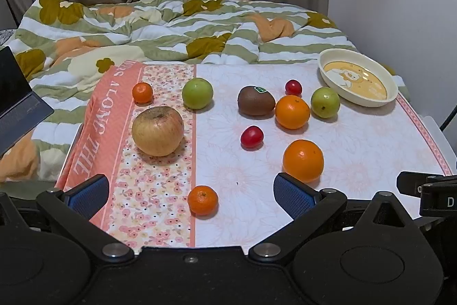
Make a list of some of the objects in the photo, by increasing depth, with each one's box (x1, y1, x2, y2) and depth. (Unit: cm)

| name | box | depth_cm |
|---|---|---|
| orange fruit | [188, 186, 218, 215] | 28.4 |
| orange fruit | [283, 139, 324, 183] | 29.9 |
| red cherry tomato | [241, 126, 264, 148] | 36.0 |
| orange fruit | [275, 95, 310, 129] | 37.2 |
| green fruit | [311, 87, 340, 118] | 38.5 |
| brown kiwi | [238, 86, 276, 116] | 39.8 |
| green fruit | [182, 77, 214, 110] | 41.1 |
| orange fruit | [132, 82, 153, 103] | 43.4 |
| red cherry tomato | [285, 80, 302, 96] | 44.1 |
| white oval plate | [318, 48, 398, 107] | 52.0 |

